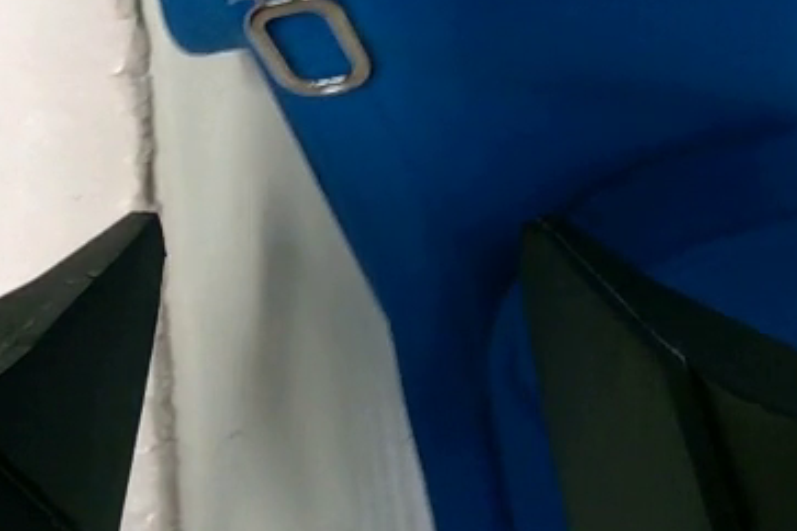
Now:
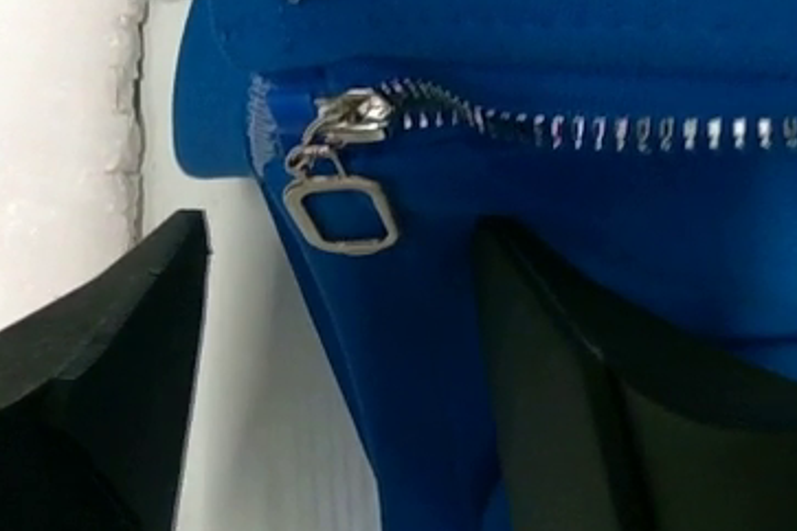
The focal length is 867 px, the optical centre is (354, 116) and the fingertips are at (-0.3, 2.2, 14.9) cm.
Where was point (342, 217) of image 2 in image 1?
[308, 49]
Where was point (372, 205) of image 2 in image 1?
[333, 30]
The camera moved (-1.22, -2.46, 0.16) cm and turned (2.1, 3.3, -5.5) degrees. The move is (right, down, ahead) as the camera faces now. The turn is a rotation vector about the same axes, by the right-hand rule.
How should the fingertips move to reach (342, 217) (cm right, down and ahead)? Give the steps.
In image 1: (308, 49)
Lens distortion: small
Without the rotation = (308, 49) rotated by (-2.1, -3.3, 5.5) degrees = (263, 74)
Parallax in y = 74 - 217 = -143 px
Pixels from centre = 74 - 116 = -42 px
Depth = (focal length * move down - pixels from centre * move ahead) / parallax = (867 * (-2.46) - (-42) * 0.16) / (-143) = (-2132.82 - (-6.72)) / (-143) = -2126.1 / (-143) = 14.9 cm
Right of the camera = (x - centre x) * depth / focal length = (342 - 354) * 14.9 / 867 = -0.2 cm
Down from the camera = (y - centre y) * depth / focal length = (217 - 116) * 14.9 / 867 = 1.7 cm
From the fingertips = (right, down, depth) - fingertips = (-0.2, 1.7, 14.9) - (-0.3, 2.2, 14.9) = (0.1, -0.5, 0.0) cm
Between the fingers? yes
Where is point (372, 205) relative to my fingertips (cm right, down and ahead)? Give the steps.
In image 1: (333, 30)
Lens distortion: small
Without the rotation = (333, 30) rotated by (-2.1, -3.3, 5.5) degrees = (290, 58)
Parallax in y = 58 - 205 = -147 px
Pixels from centre = 58 - 116 = -58 px
Depth = (focal length * move down - pixels from centre * move ahead) / parallax = (867 * (-2.46) - (-58) * 0.16) / (-147) = (-2132.82 - (-9.28)) / (-147) = -2123.54 / (-147) = 14.4 cm
Right of the camera = (x - centre x) * depth / focal length = (372 - 354) * 14.4 / 867 = 0.3 cm
Down from the camera = (y - centre y) * depth / focal length = (205 - 116) * 14.4 / 867 = 1.5 cm
From the fingertips = (right, down, depth) - fingertips = (0.3, 1.5, 14.4) - (-0.3, 2.2, 14.9) = (0.6, -0.7, -0.5) cm
Between the fingers? yes
